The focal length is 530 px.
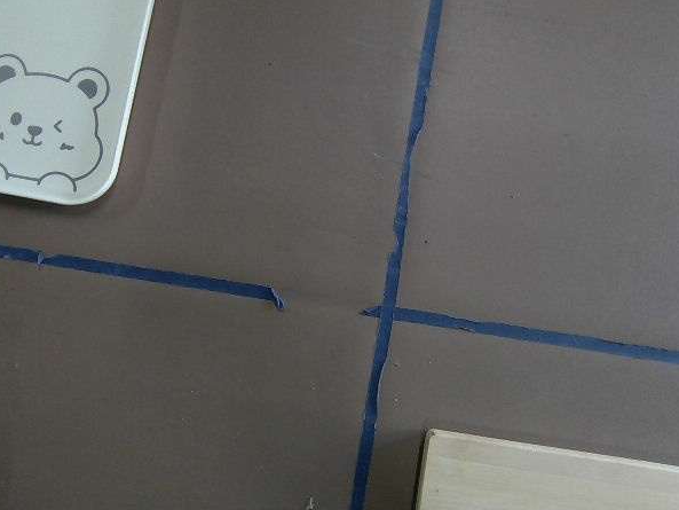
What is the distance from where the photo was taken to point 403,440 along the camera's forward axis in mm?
394

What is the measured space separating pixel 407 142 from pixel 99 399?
1.004ft

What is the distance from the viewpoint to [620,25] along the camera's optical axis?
417 millimetres

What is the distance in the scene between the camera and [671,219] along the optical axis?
404mm

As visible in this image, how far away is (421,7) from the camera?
421 millimetres

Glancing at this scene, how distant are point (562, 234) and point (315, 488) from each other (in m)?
0.267

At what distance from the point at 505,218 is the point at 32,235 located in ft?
1.200

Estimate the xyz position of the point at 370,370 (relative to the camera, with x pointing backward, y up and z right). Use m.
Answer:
(-0.399, -0.087, 0.023)

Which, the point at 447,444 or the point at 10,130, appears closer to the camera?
the point at 447,444

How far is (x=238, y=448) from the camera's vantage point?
15.59 inches

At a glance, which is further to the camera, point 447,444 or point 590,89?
point 590,89

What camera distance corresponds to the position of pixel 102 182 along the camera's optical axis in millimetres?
408

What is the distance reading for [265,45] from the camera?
1.379 feet

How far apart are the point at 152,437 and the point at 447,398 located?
222 millimetres

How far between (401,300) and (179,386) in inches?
7.08

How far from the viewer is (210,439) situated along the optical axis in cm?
39.7

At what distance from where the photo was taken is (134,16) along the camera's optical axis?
0.422 meters

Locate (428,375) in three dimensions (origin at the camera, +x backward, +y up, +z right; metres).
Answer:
(-0.397, -0.090, 0.067)

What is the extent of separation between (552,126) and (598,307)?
14.3 cm

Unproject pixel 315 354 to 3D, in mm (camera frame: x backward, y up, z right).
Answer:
(-400, -75, -18)

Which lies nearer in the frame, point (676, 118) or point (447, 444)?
point (447, 444)
